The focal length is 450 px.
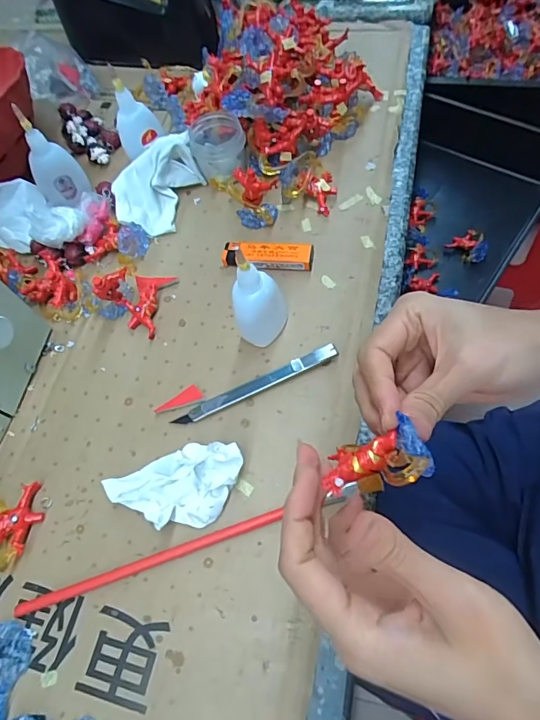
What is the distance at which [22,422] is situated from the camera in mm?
373

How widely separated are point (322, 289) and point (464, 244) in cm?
40.1

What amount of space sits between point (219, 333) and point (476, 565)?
284 mm

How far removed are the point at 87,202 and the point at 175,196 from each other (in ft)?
0.28

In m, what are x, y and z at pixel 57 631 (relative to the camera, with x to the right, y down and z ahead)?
(-0.142, 0.181, 0.301)

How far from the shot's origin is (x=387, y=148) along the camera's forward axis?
0.46 meters

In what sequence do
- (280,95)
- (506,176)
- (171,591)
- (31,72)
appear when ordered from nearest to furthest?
(171,591)
(280,95)
(31,72)
(506,176)

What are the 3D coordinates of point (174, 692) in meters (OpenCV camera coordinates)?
(-0.059, 0.204, 0.277)

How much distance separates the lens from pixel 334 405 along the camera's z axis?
1.134ft

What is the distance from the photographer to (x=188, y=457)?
1.054 ft

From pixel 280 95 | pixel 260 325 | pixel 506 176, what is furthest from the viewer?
pixel 506 176

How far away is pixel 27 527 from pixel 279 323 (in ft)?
0.79

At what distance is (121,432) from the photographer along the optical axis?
1.178ft

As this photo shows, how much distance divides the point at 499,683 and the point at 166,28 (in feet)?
2.23

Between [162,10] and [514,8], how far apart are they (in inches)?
27.00

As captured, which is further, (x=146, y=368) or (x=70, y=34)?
(x=70, y=34)

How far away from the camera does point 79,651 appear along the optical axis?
293 mm

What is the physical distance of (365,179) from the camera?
1.442ft

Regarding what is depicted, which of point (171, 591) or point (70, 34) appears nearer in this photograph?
point (171, 591)

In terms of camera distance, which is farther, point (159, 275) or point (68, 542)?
point (159, 275)

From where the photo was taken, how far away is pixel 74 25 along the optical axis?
592mm

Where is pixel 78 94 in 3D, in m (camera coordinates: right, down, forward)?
(-0.239, -0.331, 0.561)

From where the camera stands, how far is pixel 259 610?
0.29 m
